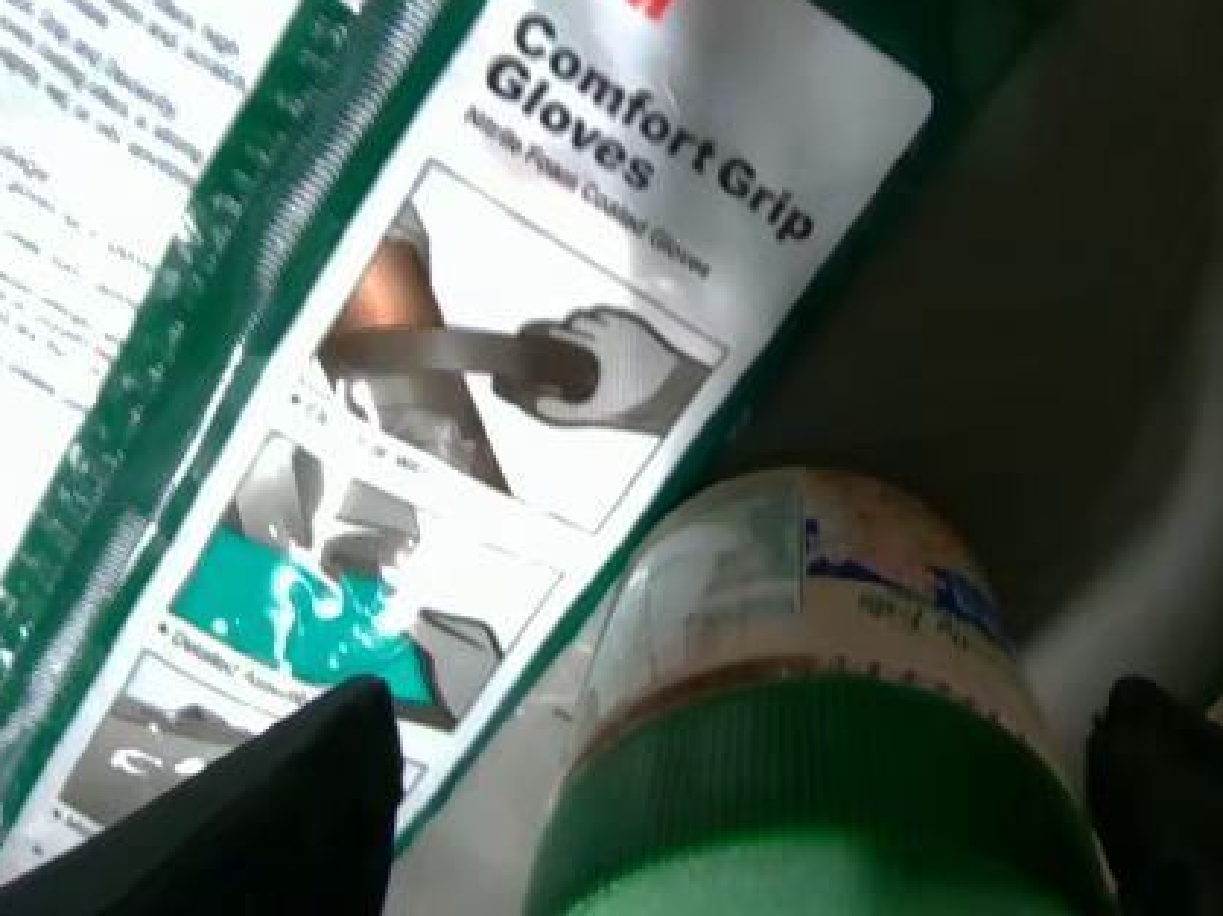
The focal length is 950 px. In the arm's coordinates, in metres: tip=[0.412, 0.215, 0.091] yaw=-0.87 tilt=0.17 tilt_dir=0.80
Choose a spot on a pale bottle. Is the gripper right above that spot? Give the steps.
Pale bottle: at (809, 581)
Spot straight below the gripper: (742, 510)
Gap right in the picture ≈ 0.008 m
Gap up in the picture ≈ 0.010 m (measured in the arm's xy plane; from this camera angle, the point appears below the landing spot)
Picture right, in the arm's axes = (cos(yaw), sin(yaw)) = (cos(-0.87), sin(-0.87)) = (0.645, -0.764)
Picture up, in the arm's axes = (-sin(yaw), cos(yaw)) = (0.764, 0.645)
Move = gap right · picture right + gap up · picture up = 0.008 · (0.645, -0.764) + 0.010 · (0.764, 0.645) = (0.013, 0.000) m
Target = tip + move = (0.412, 0.215) + (0.013, 0.000) = (0.425, 0.215) m
Length of the move = √(0.013² + 0.000²) = 0.013 m
Lined up (within 0.02 m)? 0.013 < 0.02, so yes
